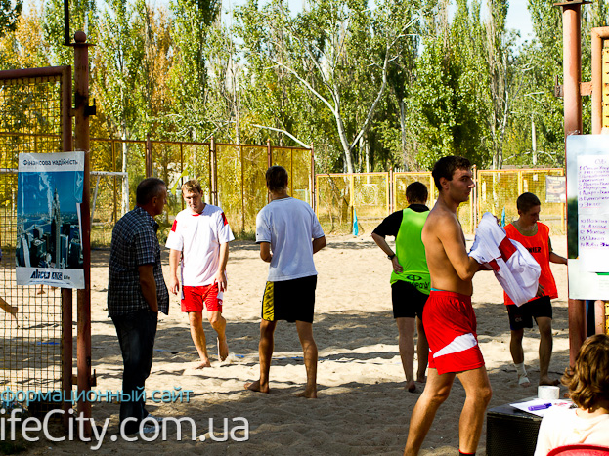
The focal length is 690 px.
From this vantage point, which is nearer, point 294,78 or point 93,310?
point 93,310

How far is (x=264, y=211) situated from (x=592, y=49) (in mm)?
3005

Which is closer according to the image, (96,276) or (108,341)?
(108,341)

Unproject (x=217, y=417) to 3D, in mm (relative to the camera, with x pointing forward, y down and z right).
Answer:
(5380, 1469, -674)

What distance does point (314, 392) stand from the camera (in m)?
5.94

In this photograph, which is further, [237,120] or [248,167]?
[237,120]

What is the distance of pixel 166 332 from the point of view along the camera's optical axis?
9.07 m

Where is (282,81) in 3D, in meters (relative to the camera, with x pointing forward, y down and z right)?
(43.70, -9.23, -1.35)

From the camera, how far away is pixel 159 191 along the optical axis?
492 cm

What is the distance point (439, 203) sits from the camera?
13.1 feet

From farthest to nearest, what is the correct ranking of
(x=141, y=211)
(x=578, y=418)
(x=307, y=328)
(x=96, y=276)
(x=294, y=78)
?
(x=294, y=78), (x=96, y=276), (x=307, y=328), (x=141, y=211), (x=578, y=418)

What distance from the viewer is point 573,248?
390 cm

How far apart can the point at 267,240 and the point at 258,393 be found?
1.36 meters

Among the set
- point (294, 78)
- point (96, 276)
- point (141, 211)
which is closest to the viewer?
point (141, 211)

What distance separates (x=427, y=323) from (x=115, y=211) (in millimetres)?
19151

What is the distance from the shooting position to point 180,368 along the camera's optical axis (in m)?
7.03

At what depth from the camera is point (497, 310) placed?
1051 cm

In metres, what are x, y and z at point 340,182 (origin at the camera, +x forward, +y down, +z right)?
(31.88, -2.11, 1.66)

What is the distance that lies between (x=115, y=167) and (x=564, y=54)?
1855 centimetres

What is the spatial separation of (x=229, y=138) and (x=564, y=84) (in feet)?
112

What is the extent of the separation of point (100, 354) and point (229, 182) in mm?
17696

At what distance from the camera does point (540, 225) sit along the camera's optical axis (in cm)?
638

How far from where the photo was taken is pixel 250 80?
42.3 metres
